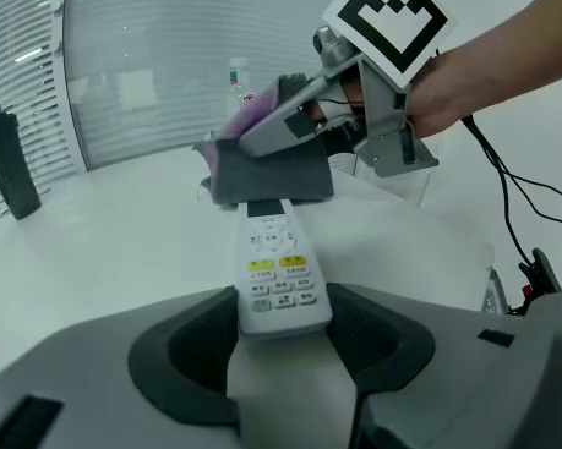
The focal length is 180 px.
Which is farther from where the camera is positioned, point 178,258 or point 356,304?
point 178,258

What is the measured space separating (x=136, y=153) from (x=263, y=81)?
436mm

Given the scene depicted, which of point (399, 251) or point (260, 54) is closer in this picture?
point (399, 251)

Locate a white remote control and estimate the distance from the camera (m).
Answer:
(283, 279), 0.099 m

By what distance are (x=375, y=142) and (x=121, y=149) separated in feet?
1.88

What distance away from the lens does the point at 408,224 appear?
0.18m

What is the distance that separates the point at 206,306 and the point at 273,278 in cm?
3.9

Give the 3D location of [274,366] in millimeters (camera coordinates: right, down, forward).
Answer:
(-3, 77, 89)

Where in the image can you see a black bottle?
(11, 162)

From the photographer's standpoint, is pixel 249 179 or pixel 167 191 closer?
pixel 249 179

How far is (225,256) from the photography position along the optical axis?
0.480 feet

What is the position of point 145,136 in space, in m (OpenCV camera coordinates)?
(-0.366, -0.227, 0.392)

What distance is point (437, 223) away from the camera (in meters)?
0.18

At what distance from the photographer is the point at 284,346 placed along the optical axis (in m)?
0.10

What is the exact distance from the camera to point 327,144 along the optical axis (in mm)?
188

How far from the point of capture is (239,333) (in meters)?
0.08

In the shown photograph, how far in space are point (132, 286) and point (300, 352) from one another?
0.12 meters

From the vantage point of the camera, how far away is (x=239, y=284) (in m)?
0.10

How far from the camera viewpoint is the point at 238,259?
4.22 inches
